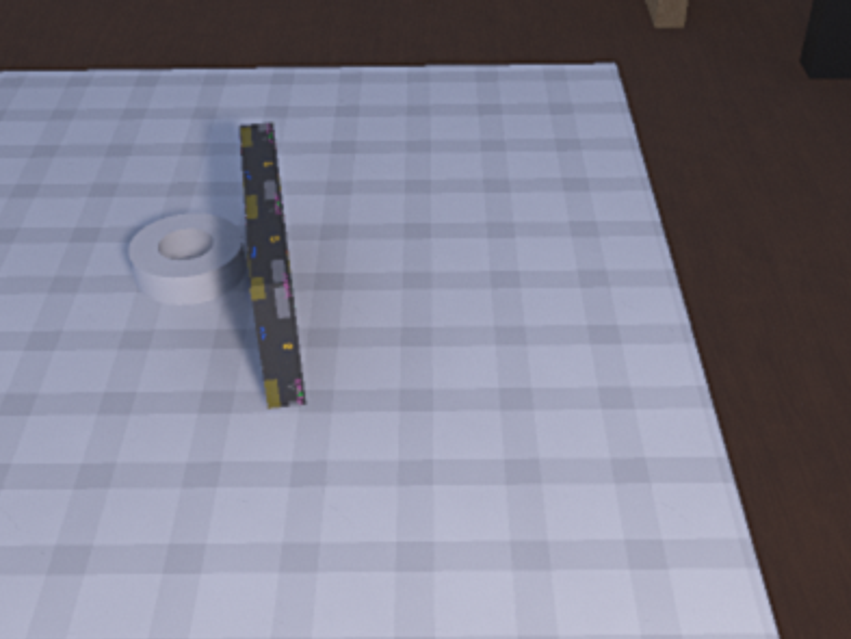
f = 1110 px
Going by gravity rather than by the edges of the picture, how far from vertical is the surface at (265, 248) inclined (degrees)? 90°
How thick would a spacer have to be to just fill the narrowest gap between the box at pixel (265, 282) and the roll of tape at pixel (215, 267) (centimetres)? 0.6 centimetres
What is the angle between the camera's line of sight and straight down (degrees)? 52°
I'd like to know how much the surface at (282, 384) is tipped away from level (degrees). 90°
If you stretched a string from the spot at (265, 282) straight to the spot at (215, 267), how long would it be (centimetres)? 11.9 centimetres
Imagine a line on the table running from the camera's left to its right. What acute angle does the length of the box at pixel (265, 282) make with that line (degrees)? 81°
